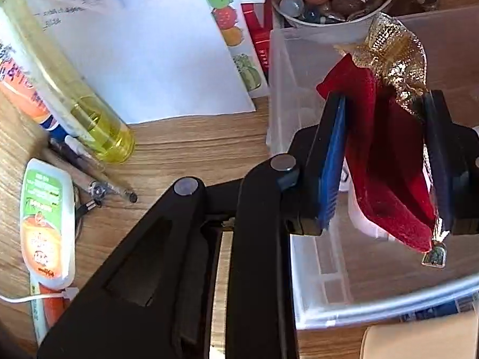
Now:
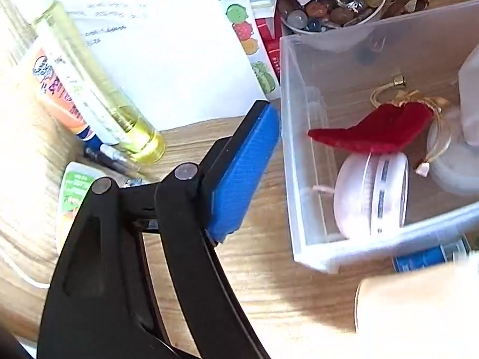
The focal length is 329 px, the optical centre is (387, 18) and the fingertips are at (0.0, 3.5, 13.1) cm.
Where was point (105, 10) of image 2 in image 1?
out of view
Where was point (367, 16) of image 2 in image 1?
[375, 8]
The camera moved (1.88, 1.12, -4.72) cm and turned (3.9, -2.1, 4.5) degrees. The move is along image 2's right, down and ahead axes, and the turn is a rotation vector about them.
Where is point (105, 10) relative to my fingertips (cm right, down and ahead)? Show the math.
In image 1: out of view, so can't triangulate
Depth ≈ 15.3 cm
Right of the camera ≈ -18.1 cm
Down from the camera ≈ -0.5 cm
From the fingertips = (right, down, depth) − fingertips = (-18.1, -0.5, 15.3) − (0.0, 3.5, 13.1) = (-18.1, -4.0, 2.2) cm
Between the fingers? no
